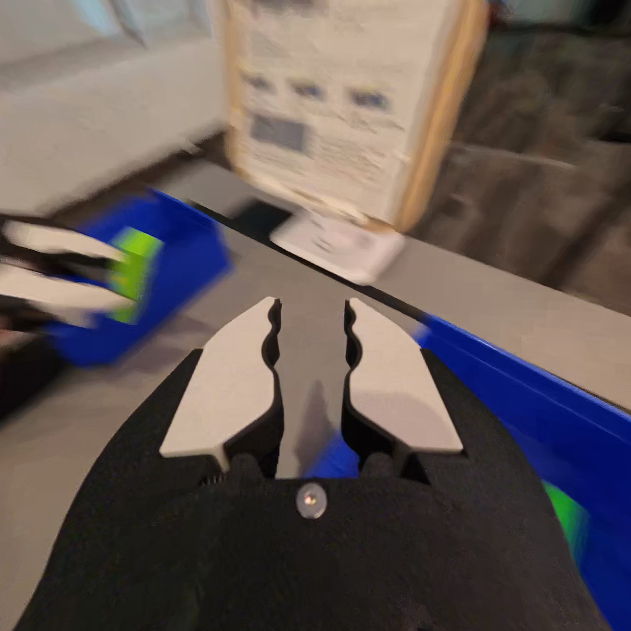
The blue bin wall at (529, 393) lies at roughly 27 cm from the camera.
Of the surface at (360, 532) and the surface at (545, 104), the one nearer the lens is the surface at (360, 532).
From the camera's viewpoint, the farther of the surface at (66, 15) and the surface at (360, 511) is the surface at (66, 15).
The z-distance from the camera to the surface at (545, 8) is 412 cm.
